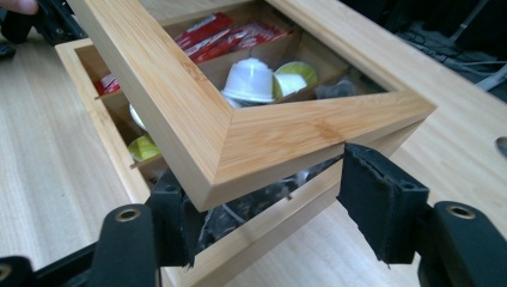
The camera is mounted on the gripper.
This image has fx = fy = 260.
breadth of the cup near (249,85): 39 mm
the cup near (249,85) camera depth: 227 mm
